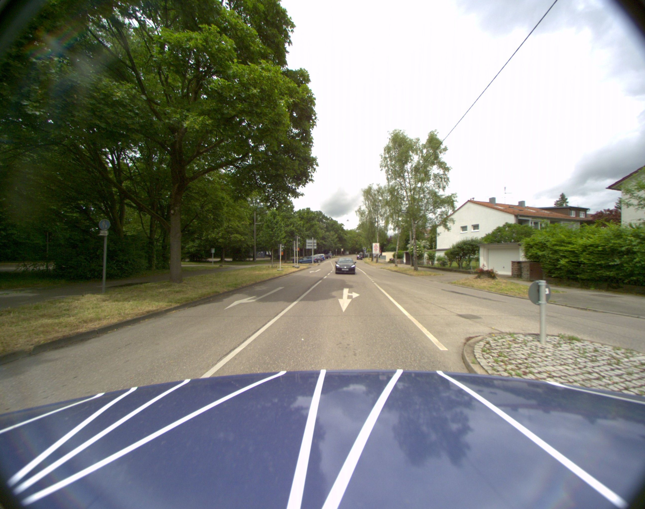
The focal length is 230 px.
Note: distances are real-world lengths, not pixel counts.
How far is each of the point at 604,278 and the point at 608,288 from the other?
0.50m

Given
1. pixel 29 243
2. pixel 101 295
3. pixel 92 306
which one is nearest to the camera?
pixel 92 306

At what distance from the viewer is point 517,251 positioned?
17260 millimetres

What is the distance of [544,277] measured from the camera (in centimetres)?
1295

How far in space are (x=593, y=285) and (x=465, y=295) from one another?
6188 millimetres

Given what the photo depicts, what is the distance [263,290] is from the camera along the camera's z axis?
11.4m

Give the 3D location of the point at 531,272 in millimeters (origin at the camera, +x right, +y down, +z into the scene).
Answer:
(12524, 938, 13639)

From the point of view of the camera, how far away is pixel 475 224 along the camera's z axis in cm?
3389

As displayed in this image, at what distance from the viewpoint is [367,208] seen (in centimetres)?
4339

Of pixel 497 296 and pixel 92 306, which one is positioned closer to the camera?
pixel 92 306

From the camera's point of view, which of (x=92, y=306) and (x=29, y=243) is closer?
(x=92, y=306)

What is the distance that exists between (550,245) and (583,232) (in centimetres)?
157

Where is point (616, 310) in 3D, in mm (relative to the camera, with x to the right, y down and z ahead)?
(9357, 1706, 7235)

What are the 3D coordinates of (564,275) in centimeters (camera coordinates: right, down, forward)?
(1242, 96, 1166)

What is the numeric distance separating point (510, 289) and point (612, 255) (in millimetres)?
3958

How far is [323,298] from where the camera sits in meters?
9.10

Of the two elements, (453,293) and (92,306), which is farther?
(453,293)

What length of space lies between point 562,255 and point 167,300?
1803 cm

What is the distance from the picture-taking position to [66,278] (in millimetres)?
12295

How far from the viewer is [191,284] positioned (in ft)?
37.4

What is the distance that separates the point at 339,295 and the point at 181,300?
5996mm

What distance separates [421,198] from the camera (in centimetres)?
2088

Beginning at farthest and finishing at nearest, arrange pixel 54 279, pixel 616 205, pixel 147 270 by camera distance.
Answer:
pixel 147 270 > pixel 54 279 > pixel 616 205
